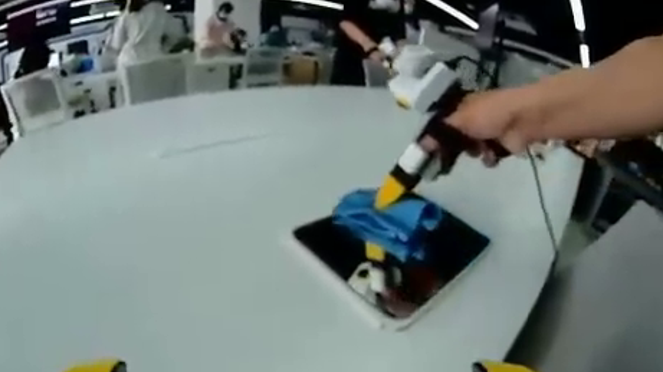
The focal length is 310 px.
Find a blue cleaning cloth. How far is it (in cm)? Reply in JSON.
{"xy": [400, 227], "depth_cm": 32.7}
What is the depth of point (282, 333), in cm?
24.1
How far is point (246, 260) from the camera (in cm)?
31.2
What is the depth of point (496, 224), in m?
0.405
